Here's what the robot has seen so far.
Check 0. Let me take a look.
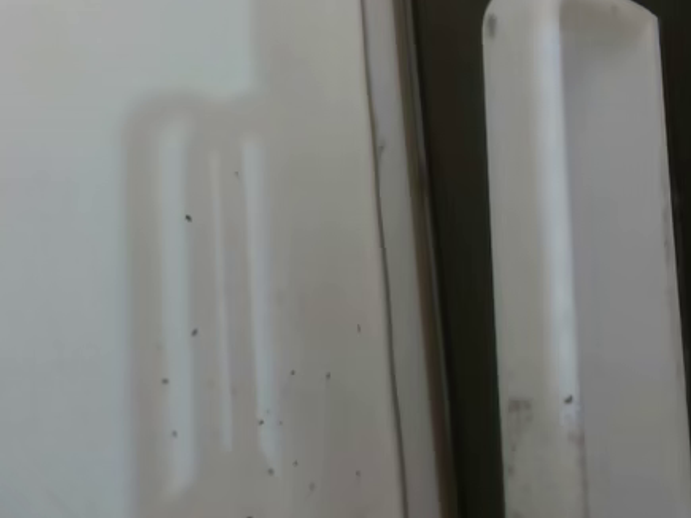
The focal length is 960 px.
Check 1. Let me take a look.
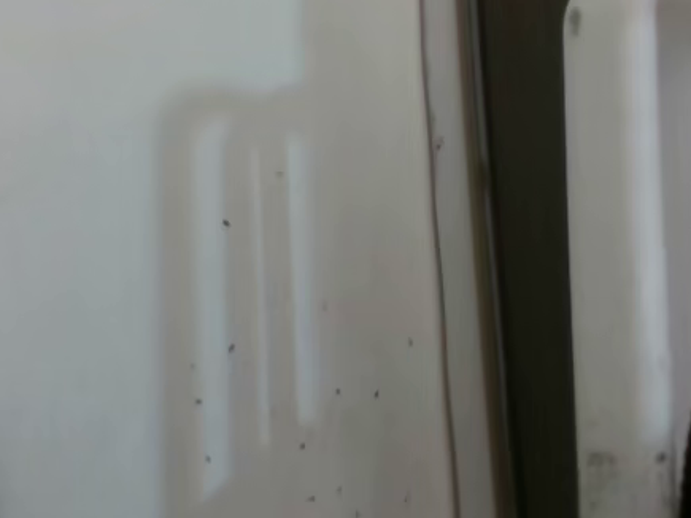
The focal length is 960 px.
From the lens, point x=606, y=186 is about 4.4 in away.
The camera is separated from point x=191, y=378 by 5.5 in.
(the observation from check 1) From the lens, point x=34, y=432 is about 4.9 in away.
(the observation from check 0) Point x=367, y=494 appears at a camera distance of 7.1 in.
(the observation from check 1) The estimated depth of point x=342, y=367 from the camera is 6.2 in.
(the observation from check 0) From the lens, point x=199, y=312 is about 6.2 in away.
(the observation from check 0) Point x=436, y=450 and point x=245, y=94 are 3.0 in apart.
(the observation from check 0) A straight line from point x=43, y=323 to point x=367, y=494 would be 2.8 in long.
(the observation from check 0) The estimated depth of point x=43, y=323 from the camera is 5.5 in.
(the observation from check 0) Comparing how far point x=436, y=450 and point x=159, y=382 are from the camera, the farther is point x=436, y=450.
